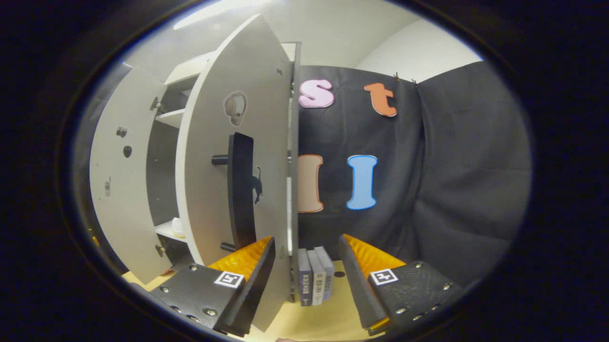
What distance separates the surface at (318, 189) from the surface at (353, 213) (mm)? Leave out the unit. 242
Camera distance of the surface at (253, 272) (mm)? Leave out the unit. 77
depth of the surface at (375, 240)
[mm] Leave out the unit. 764
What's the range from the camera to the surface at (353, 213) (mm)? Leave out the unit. 756
